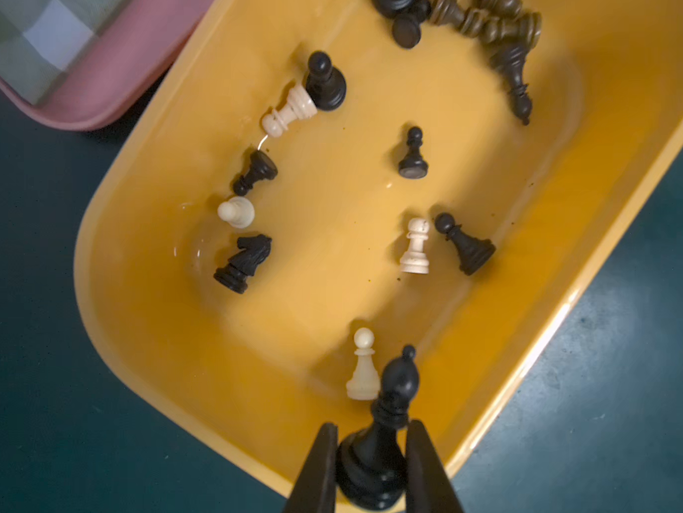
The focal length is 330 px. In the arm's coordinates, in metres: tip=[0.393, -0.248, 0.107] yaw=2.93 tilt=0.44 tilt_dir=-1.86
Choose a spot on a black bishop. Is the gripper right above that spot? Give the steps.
Black bishop: pixel (393, 386)
Spot straight below the gripper: (370, 447)
Gap right in the picture ≈ 0.006 m
Gap up in the picture ≈ 0.021 m
Picture right, in the arm's axes = (cos(yaw), sin(yaw)) = (cos(2.93), sin(2.93)) = (-0.978, 0.210)
Picture up, in the arm's axes = (-sin(yaw), cos(yaw)) = (-0.210, -0.978)
Move = gap right × picture right + gap up × picture up = 0.006 × (-0.978, 0.210) + 0.021 × (-0.210, -0.978) = (-0.010, -0.019) m
Goal = tip + move = (0.393, -0.248) + (-0.010, -0.019) = (0.383, -0.267) m
Distance to move = √((-0.010)² + (-0.019)²) = 0.021 m
Lined up (within 0.02 m)? 0.021 ≥ 0.02, so no
